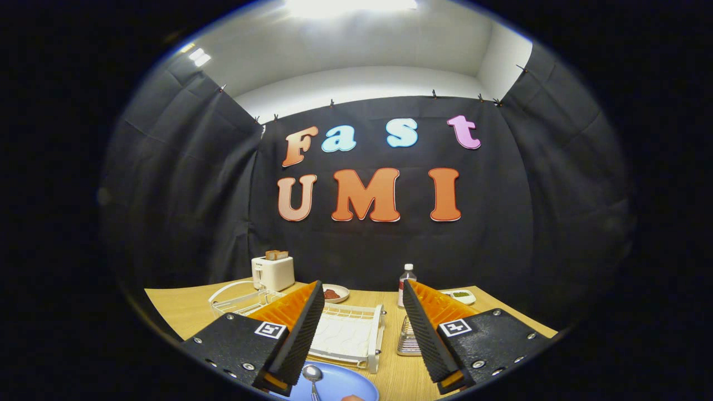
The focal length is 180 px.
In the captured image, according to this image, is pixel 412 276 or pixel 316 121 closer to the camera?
pixel 412 276

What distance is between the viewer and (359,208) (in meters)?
0.906

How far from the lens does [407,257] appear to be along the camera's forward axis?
2.644 ft

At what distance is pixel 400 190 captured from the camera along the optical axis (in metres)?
0.877

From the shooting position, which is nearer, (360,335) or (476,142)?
(360,335)

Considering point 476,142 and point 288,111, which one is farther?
point 288,111

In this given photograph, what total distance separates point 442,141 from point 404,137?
0.710 ft

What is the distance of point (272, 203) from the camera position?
1.028 meters

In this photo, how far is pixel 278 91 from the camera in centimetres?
131.8

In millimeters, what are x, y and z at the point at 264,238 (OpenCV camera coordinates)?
(-597, 216, 988)

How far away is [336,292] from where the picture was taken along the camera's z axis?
2.173 ft

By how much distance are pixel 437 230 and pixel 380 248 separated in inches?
11.24

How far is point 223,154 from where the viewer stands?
0.828m

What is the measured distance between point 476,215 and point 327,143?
95.2cm

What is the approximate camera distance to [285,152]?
3.590 ft

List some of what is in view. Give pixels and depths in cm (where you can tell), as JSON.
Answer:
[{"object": "metal spoon", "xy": [312, 376]}, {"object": "wire rack", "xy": [239, 301]}, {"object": "white dish rack", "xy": [351, 334], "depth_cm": 35.7}, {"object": "clear basket", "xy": [408, 341]}, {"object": "blue plate", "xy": [340, 384]}, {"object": "water bottle", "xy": [408, 273]}]

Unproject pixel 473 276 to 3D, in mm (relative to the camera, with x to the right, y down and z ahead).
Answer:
(545, 384, 708)

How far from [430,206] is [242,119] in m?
1.365
